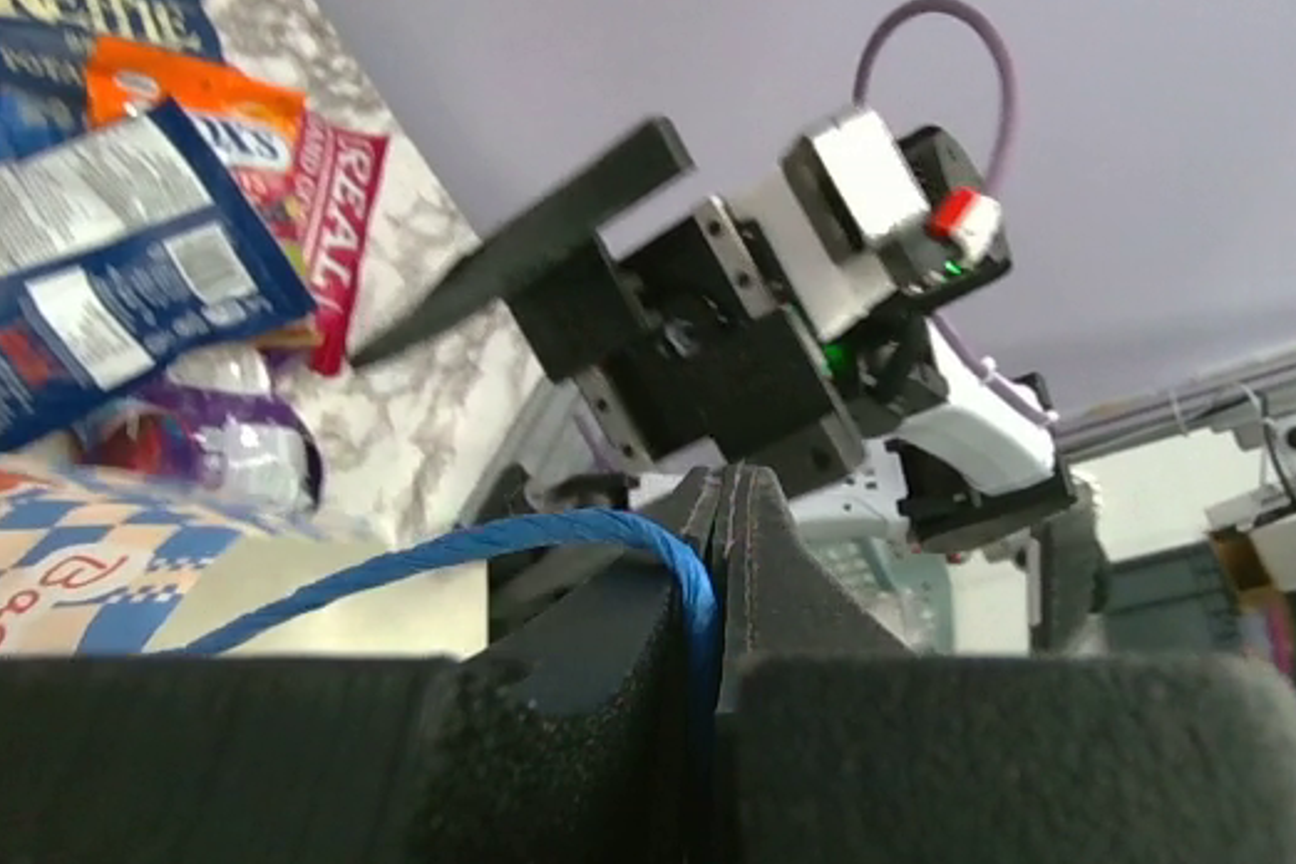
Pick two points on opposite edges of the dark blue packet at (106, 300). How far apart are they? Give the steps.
True size ≈ 11.7 cm
Edges: (39, 155), (143, 381)
Size in pixels = √((143 − 39)² + (381 − 155)²) = 249 px
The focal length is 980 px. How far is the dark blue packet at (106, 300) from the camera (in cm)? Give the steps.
Distance = focal length × true size ÷ size in pixels = 980 × 11.7 ÷ 249 = 46.0 cm
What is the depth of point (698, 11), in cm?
78.5
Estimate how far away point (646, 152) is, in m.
0.307
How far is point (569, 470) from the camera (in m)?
0.901
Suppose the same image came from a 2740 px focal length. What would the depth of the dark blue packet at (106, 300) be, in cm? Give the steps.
Distance = focal length × true size ÷ size in pixels = 2740 × 11.7 ÷ 249 = 128.7 cm
